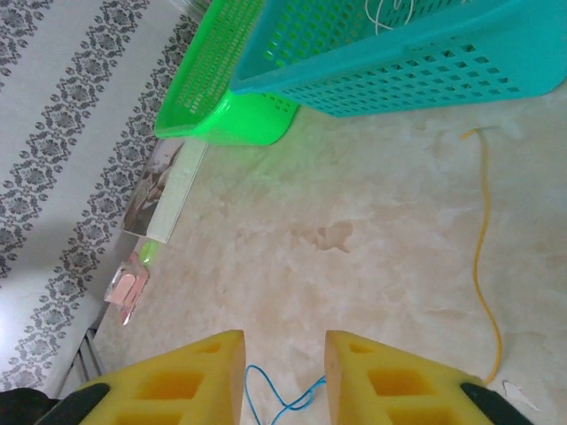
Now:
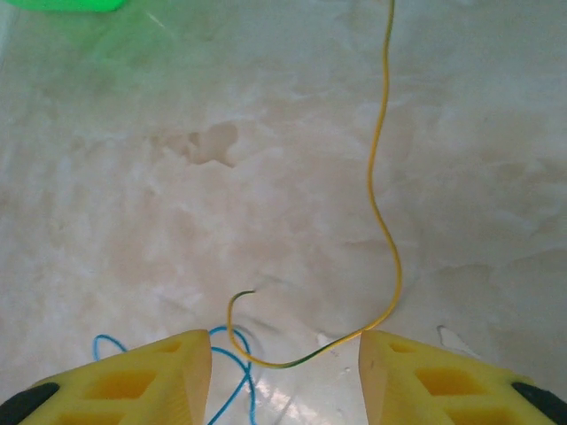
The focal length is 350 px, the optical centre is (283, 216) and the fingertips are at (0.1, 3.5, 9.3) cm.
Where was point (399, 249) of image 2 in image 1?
[469, 317]
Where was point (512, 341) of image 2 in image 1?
[563, 396]
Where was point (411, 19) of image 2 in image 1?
[479, 149]
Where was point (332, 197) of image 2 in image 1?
[420, 276]
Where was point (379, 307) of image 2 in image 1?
[454, 362]
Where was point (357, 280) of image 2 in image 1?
[437, 340]
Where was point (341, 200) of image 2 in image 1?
[426, 279]
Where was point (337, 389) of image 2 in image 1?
out of view
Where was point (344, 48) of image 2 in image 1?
[430, 169]
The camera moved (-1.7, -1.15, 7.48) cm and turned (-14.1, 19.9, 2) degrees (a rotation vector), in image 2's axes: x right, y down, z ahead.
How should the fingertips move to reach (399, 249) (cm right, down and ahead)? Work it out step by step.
Same point in image 1: (469, 317)
Lens distortion: small
Corrected for the turn = (469, 317) rotated by (14.1, -19.9, -2) degrees = (330, 218)
Shift in x = 330 - 399 = -69 px
Pixels from centre = 330 - 283 = 47 px
Depth = (focal length × move right - pixels from centre × move ahead) / shift = (350 × (-1.7) - 47 × 7.48) / (-69) = (-595 - 351.56) / (-69) = -946.56 / (-69) = 13.7 cm
Right of the camera = (x - centre x) × depth / focal length = (399 - 283) × 13.7 / 350 = 4.5 cm
Down from the camera = (y - centre y) × depth / focal length = (249 - 216) × 13.7 / 350 = 1.3 cm
From the fingertips = (right, down, depth) - fingertips = (4.5, 1.3, 13.7) - (0.1, 3.5, 9.3) = (4.4, -2.2, 4.4) cm
Is that point where the fingertips would close? no
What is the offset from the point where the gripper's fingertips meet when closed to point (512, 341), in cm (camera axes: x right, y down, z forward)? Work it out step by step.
Same point in image 1: (563, 396)
Lens distortion: small
Corrected for the turn = (563, 396) rotated by (14.1, -19.9, -2) degrees = (392, 271)
Shift in x = 392 - 512 = -120 px
Pixels from centre = 392 - 283 = 109 px
Depth = (focal length × move right - pixels from centre × move ahead) / shift = (350 × (-1.7) - 109 × 7.48) / (-120) = (-595 - 815.32) / (-120) = -1410.32 / (-120) = 11.8 cm
Right of the camera = (x - centre x) × depth / focal length = (512 - 283) × 11.8 / 350 = 7.7 cm
Down from the camera = (y - centre y) × depth / focal length = (341 - 216) × 11.8 / 350 = 4.2 cm
From the fingertips = (right, down, depth) - fingertips = (7.7, 4.2, 11.8) - (0.1, 3.5, 9.3) = (7.6, 0.7, 2.5) cm
Is that point where the fingertips would close? no
